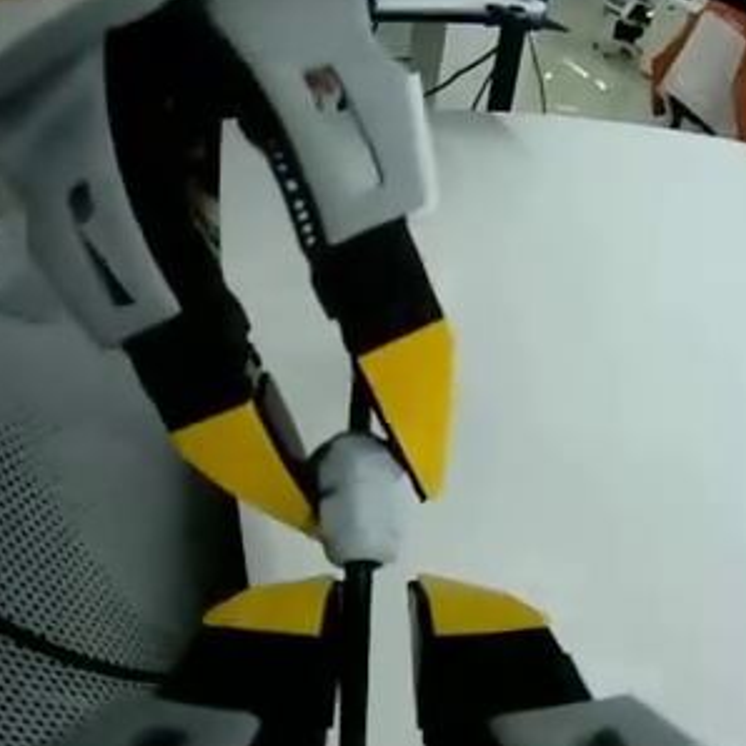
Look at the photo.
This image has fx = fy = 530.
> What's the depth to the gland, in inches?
Approximately 4.6 inches.
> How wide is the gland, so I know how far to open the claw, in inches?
It measures about 0.9 inches.
